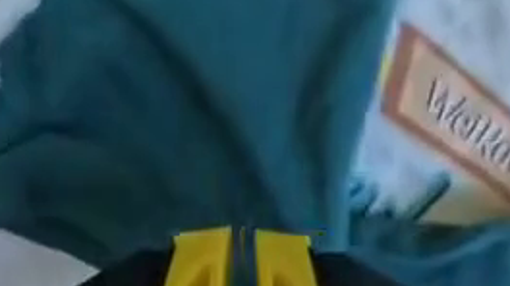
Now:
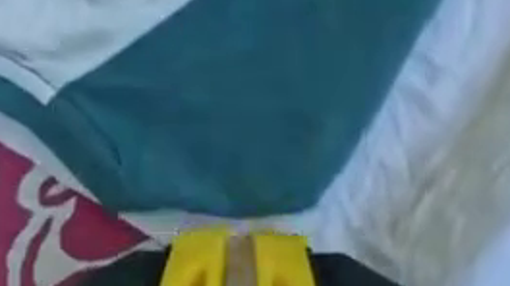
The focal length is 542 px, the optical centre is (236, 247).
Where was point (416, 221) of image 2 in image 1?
out of view
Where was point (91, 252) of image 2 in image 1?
out of view
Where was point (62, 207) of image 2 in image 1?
out of view
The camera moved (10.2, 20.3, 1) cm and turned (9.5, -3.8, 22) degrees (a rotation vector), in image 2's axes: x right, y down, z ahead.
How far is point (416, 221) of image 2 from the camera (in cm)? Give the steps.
Same point in image 1: out of view, so can't triangulate
Depth by eye ≈ 13.2 cm
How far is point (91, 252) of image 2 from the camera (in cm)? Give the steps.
Same point in image 1: out of view, so can't triangulate
Depth by eye ≈ 19.9 cm
